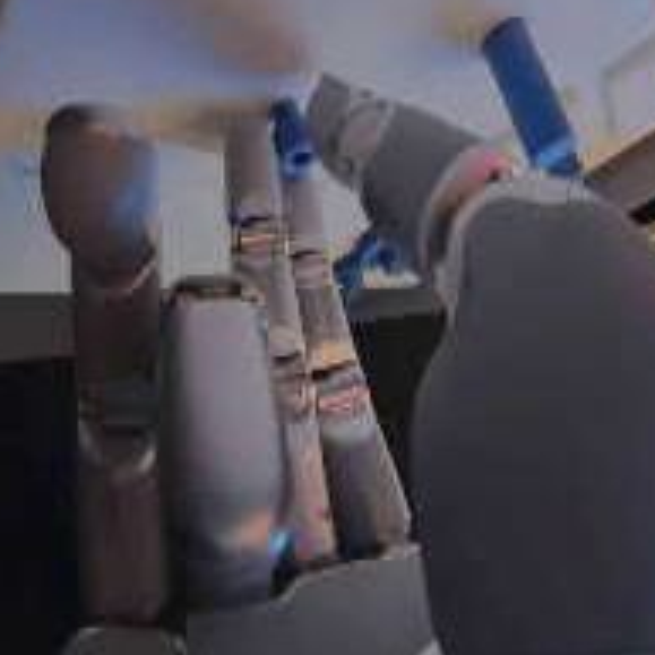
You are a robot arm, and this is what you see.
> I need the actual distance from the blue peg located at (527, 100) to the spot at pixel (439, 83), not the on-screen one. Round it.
0.05 meters.
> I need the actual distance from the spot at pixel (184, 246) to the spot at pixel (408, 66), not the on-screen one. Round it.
0.12 meters.
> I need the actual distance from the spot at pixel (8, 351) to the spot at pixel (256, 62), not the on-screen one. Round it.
0.23 meters.
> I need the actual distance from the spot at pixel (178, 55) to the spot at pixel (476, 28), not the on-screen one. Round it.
0.10 meters.
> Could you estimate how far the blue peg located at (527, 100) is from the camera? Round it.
0.12 meters.
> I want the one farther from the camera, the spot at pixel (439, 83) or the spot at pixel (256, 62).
The spot at pixel (439, 83).
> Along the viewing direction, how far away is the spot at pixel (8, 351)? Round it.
0.25 meters.
